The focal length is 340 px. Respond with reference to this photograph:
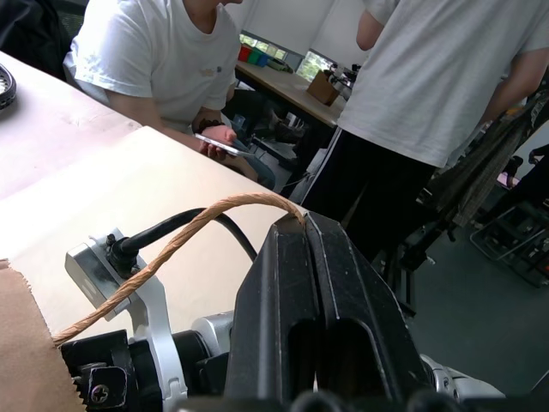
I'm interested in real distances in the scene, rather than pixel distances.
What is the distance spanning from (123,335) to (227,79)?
0.984m

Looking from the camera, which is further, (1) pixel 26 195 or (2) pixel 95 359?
(1) pixel 26 195

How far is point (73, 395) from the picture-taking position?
101 mm

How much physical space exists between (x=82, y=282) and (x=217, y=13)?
89.4 centimetres

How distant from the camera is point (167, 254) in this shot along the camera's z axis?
0.136m

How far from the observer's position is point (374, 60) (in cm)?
93.4

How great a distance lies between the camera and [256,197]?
103 mm

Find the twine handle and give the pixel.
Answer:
[171, 245]

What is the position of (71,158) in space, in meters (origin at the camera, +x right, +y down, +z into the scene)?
(-0.255, -0.064, 0.424)

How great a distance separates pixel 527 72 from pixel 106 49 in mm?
1049

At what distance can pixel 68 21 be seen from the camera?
820mm

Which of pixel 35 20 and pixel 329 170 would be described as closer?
pixel 35 20

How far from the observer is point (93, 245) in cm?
15.9

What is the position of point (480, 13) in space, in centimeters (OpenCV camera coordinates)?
(50.4, -47.8, 81.6)

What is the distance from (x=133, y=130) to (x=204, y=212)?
0.523m

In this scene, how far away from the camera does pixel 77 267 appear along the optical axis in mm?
154

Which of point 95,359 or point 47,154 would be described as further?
point 47,154

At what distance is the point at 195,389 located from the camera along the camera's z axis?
0.548 ft
